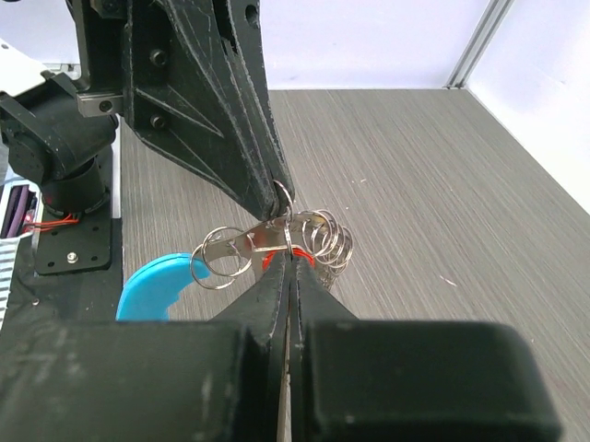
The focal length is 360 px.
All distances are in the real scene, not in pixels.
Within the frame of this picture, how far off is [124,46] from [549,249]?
22.86 inches

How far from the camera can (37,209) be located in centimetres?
41.0

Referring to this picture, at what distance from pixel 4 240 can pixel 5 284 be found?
56 millimetres

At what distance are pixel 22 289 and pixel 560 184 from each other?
2.597 feet

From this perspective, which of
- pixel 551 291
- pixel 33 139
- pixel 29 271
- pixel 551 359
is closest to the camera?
pixel 33 139

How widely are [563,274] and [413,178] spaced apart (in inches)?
9.52

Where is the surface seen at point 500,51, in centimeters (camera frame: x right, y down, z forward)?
(41.9, -34.9, 73.4)

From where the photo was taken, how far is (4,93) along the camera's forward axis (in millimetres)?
299

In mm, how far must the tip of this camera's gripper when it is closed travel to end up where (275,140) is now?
52

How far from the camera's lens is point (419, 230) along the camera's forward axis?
0.493 metres

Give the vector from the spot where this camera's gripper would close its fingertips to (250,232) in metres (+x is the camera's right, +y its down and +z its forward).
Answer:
(-0.017, -0.013, 0.007)

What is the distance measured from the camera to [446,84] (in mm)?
847

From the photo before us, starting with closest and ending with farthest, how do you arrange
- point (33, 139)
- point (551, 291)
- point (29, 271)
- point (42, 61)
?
point (33, 139), point (29, 271), point (551, 291), point (42, 61)

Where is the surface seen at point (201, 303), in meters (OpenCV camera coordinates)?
(-0.099, 0.086, 0.375)

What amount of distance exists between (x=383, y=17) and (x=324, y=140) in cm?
30.0

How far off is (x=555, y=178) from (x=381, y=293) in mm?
451

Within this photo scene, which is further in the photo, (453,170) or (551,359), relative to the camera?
(453,170)

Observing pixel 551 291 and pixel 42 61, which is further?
pixel 42 61

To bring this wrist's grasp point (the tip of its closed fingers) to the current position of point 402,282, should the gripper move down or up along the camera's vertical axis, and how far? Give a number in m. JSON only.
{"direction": "down", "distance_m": 0.057}

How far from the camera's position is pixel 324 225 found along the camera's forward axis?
0.166 meters

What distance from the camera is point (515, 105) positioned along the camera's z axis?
0.714 meters

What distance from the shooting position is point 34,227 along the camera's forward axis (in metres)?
0.391

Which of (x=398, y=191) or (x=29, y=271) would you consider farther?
(x=398, y=191)

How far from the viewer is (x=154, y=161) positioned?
490mm

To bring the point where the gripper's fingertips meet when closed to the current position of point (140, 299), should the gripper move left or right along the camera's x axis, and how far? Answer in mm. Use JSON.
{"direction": "left", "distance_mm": 68}

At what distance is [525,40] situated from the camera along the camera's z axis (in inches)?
26.82

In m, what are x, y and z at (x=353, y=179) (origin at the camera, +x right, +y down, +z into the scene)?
(0.085, -0.061, 0.536)
